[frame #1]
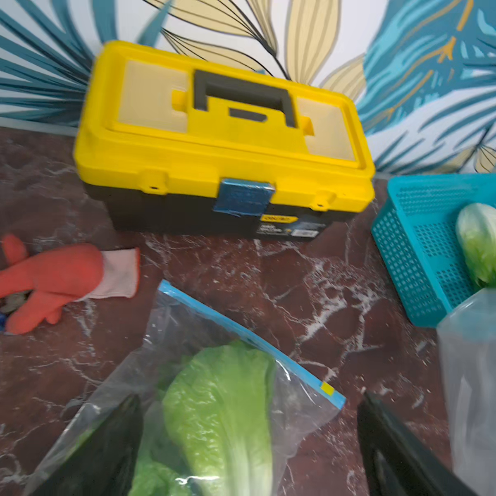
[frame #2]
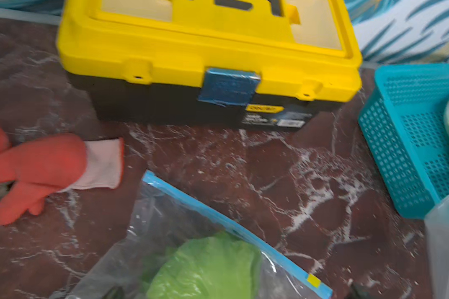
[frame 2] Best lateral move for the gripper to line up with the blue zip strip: right.
